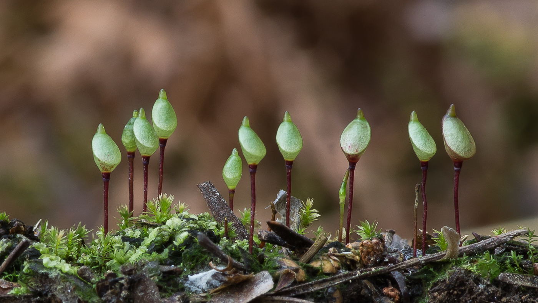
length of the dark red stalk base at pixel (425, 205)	1.0 centimetres.
